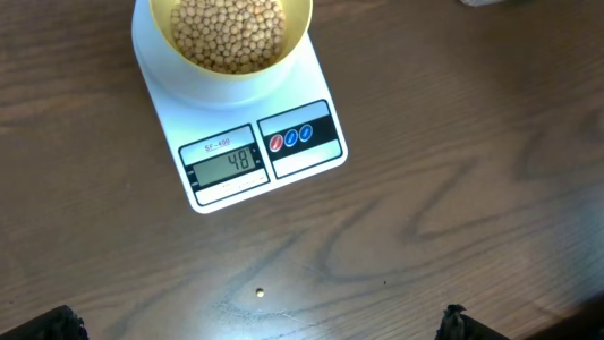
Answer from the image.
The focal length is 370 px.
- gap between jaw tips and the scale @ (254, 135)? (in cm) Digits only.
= 25.3
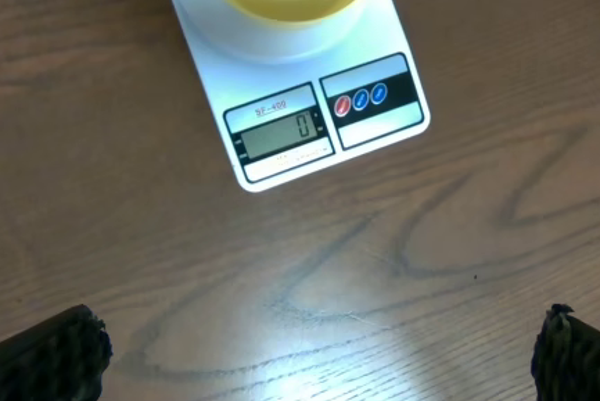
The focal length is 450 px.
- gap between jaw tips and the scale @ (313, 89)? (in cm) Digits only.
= 25.2
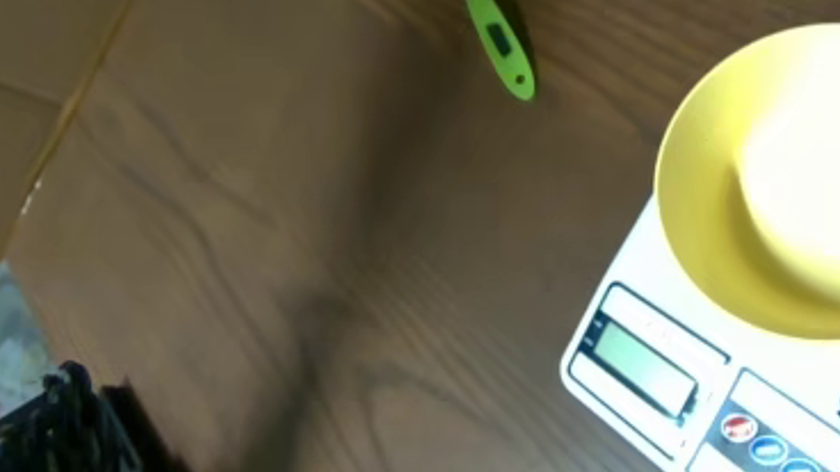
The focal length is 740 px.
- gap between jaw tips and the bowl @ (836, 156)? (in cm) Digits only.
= 25.9
